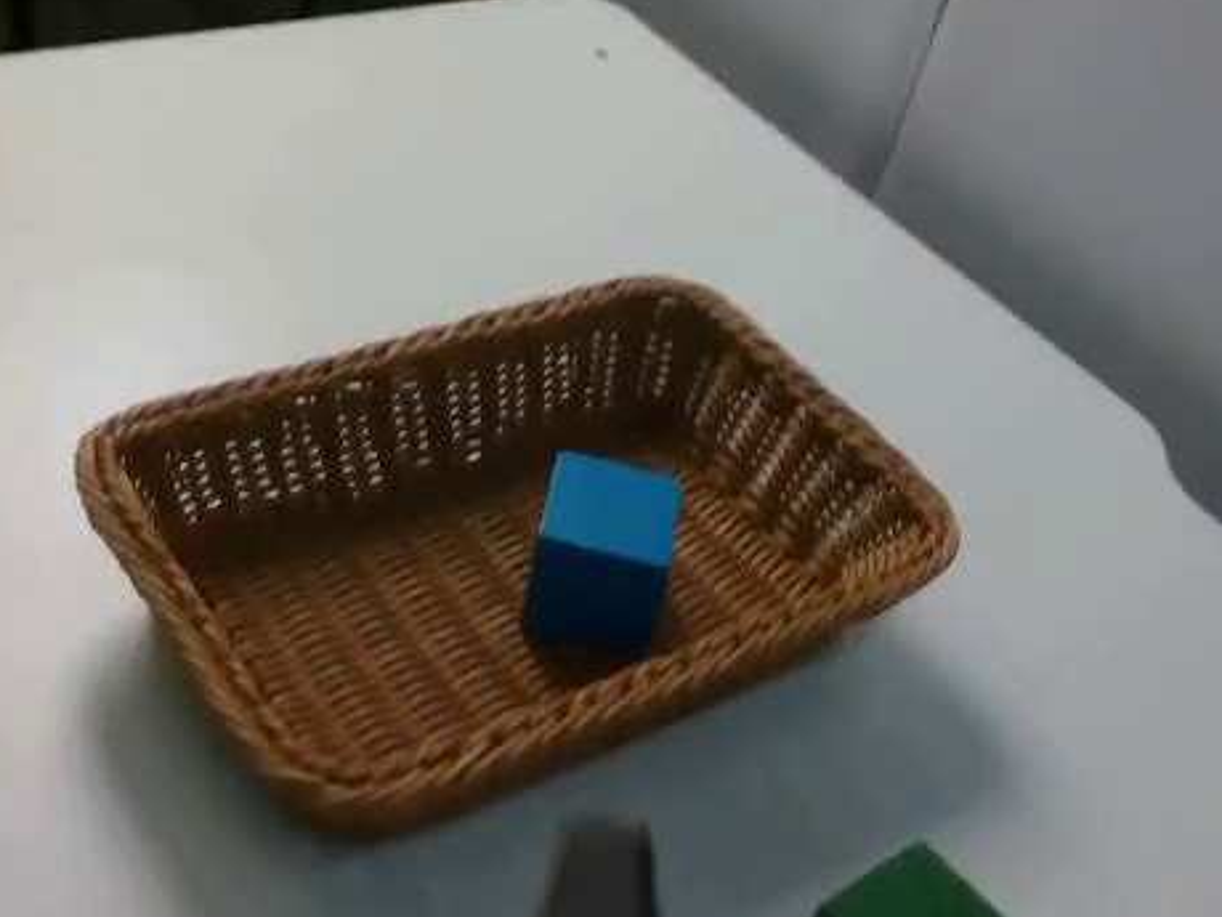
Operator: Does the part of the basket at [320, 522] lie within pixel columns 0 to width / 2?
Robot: yes
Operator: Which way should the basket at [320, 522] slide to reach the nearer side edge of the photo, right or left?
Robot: left
